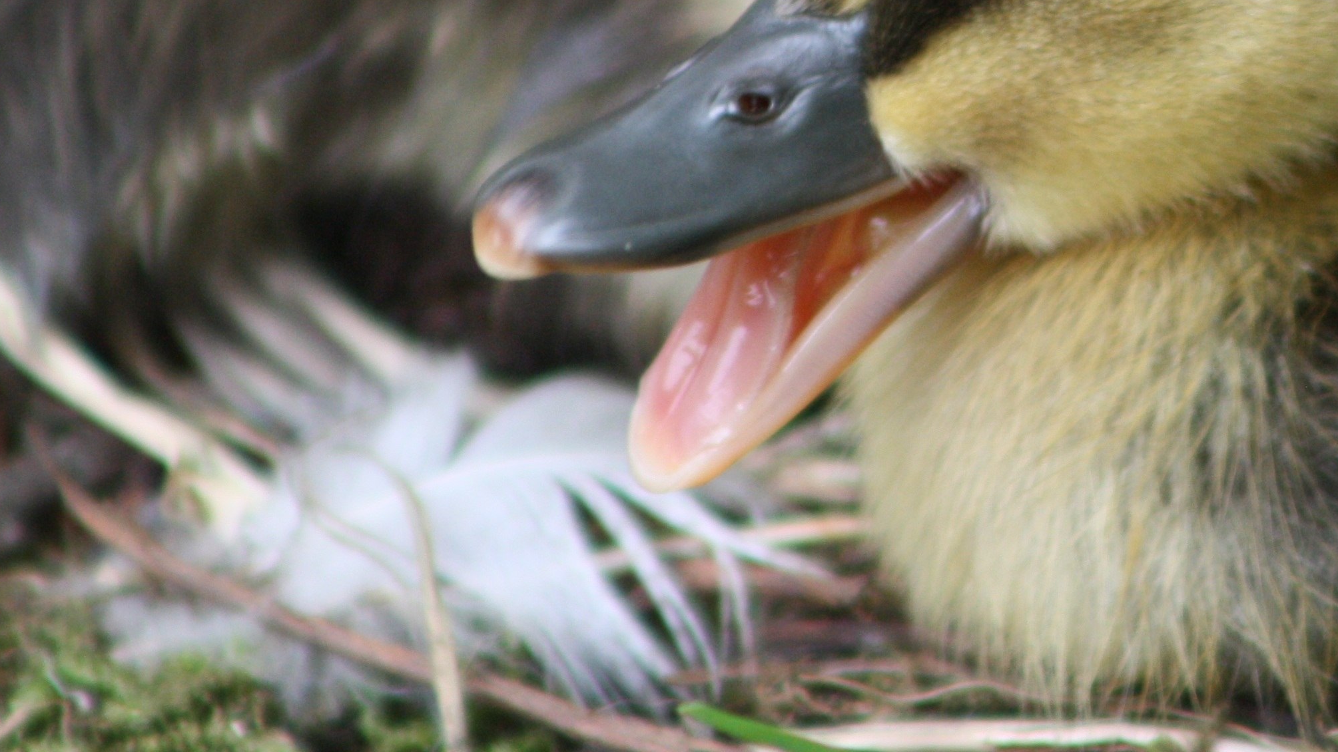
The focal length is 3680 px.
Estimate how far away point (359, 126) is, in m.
0.199
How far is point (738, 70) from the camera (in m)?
0.158
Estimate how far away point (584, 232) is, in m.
0.155
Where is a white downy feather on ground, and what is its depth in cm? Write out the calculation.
Location: (477, 520)
Opposite edges: (162, 525), (798, 562)
Size in pixels = sqrt((798 - 162)^2 + (562 - 525)^2) = 637 px
Physical size: about 3.1 cm
Distance from the camera = focal length * physical size / size in pixels = 3680 * 3.1 / 637 = 17.9 cm
